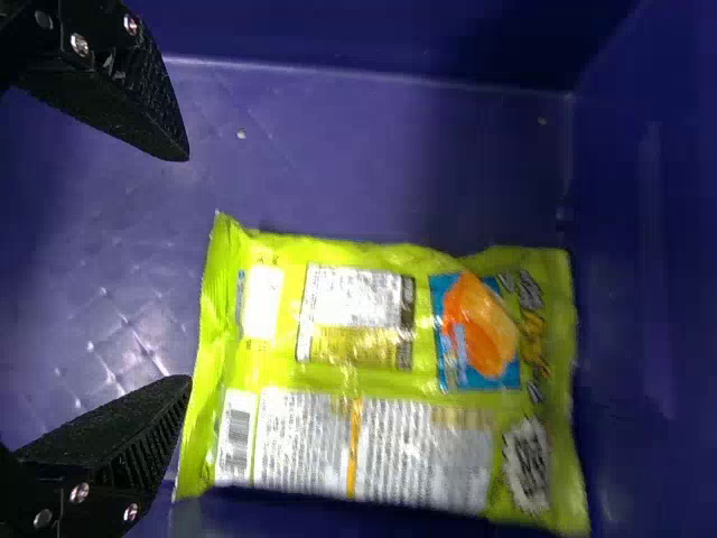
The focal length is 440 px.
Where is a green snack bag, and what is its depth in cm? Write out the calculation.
Position in the image: (381, 370)
Edges: (197, 356), (571, 392)
Apparent span = sqrt((571 - 197)^2 + (392 - 356)^2) = 376 px
Physical span ≈ 23.2 cm
Distance = focal length * physical span / apparent span = 440 * 23.2 / 376 = 27.1 cm
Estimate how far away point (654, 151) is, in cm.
23.5
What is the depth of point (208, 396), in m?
0.26
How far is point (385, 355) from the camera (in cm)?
25.1
